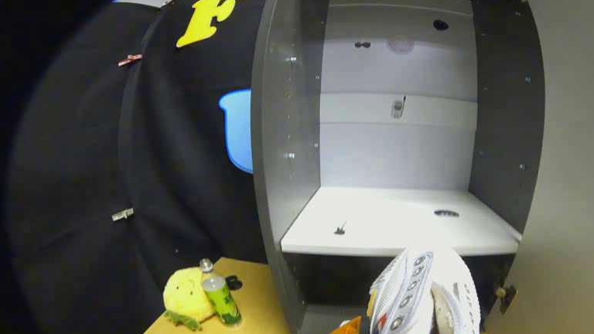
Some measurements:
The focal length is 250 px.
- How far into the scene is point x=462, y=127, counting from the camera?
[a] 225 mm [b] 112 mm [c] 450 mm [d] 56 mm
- c
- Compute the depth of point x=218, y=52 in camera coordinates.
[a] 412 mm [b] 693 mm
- b
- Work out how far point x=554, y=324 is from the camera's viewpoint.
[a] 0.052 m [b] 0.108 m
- b
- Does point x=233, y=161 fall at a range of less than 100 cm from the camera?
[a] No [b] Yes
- b
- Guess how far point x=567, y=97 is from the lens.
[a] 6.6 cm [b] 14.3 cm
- b
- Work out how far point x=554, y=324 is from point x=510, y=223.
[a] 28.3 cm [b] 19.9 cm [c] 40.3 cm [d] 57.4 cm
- b
